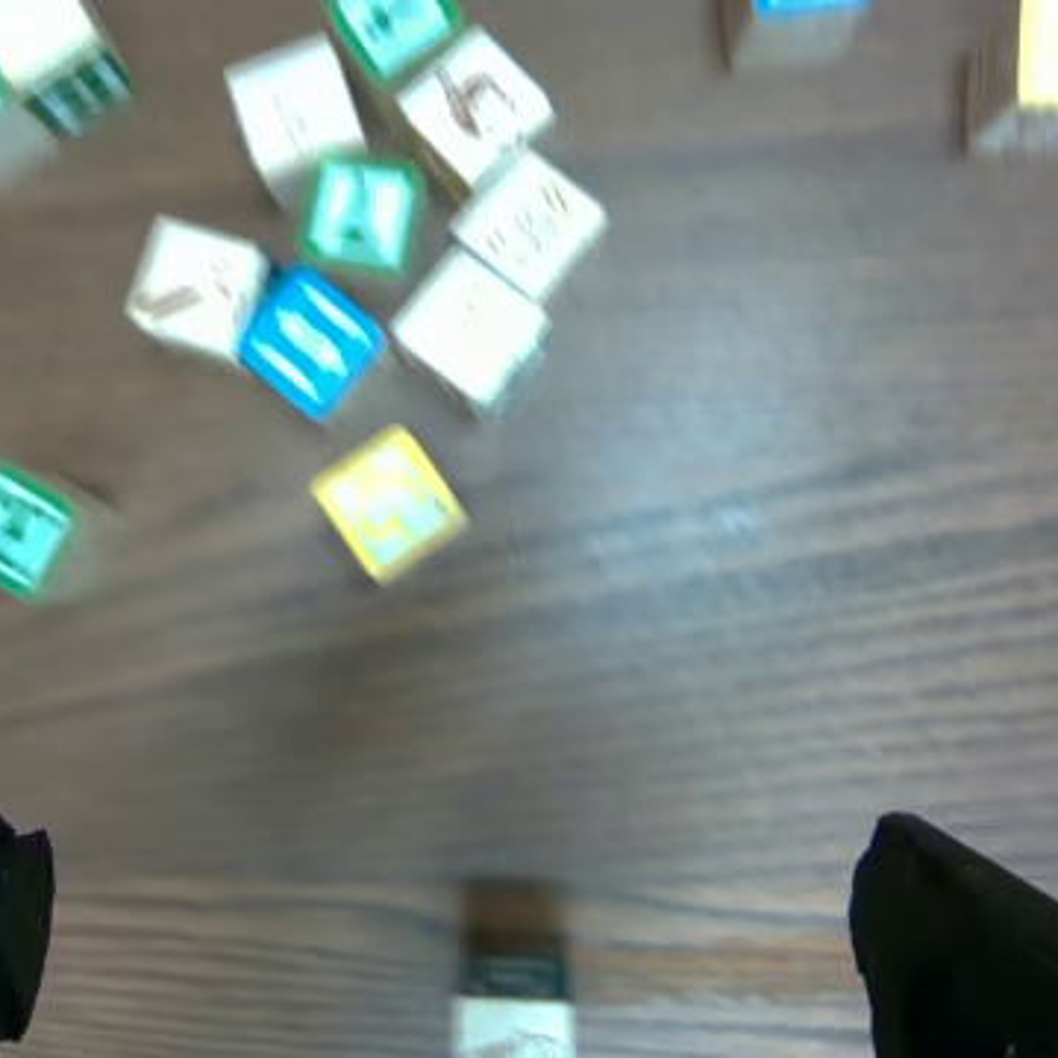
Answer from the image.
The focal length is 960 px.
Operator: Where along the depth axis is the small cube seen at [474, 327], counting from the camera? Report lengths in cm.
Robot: 25.1 cm
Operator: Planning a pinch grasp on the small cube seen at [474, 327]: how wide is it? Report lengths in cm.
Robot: 3.5 cm
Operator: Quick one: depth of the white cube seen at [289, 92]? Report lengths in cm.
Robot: 25.9 cm
